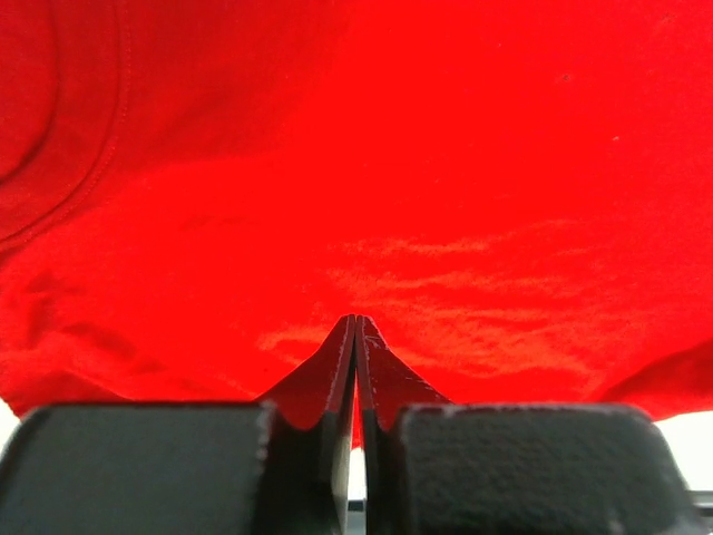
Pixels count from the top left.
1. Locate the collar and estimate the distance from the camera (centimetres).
[67, 134], 14.2 centimeters
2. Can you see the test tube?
nope
